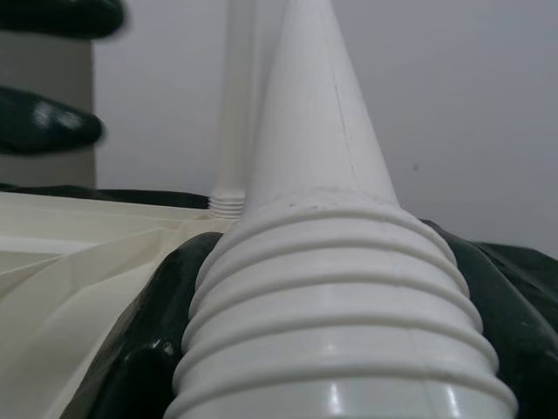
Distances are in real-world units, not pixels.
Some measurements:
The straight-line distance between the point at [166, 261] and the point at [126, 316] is 1.3 cm.
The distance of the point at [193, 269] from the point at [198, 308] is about 1.0 cm.
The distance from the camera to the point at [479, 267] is 6.8 cm.
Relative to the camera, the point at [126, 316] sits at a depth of 6.4 cm.
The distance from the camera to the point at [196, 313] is 6.1 cm.
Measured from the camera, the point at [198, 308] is 6.2 cm away.
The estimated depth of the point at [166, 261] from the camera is 7.2 cm.
